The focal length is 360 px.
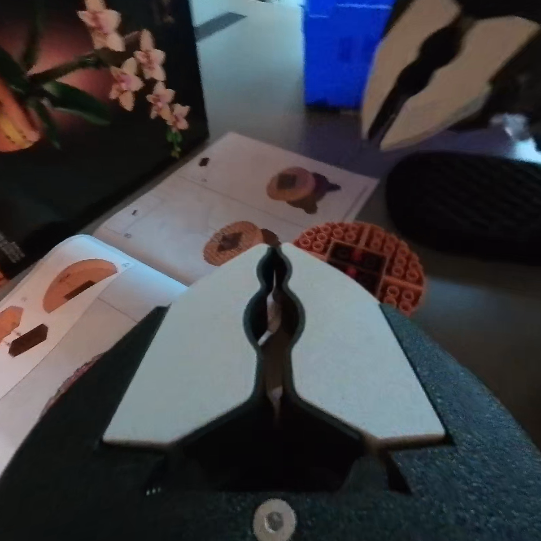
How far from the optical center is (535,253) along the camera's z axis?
0.903 ft

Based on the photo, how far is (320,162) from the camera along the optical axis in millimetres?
371

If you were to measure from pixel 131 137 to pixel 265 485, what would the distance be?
279mm

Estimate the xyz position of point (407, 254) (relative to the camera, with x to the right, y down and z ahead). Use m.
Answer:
(0.082, -0.010, 0.216)

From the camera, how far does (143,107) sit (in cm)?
30.4

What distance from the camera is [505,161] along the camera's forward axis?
339mm

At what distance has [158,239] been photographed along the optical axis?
297 mm

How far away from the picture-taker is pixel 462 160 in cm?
34.2

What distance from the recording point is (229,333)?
87 mm

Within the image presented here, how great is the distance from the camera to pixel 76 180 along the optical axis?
28.2 cm

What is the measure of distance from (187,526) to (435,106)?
0.637ft

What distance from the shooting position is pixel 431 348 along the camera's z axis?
82 millimetres

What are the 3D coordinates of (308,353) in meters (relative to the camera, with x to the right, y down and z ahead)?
(0.009, 0.018, 0.081)

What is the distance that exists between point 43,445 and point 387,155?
0.386 m

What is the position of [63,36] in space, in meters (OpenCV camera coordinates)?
(-0.130, -0.148, 0.230)
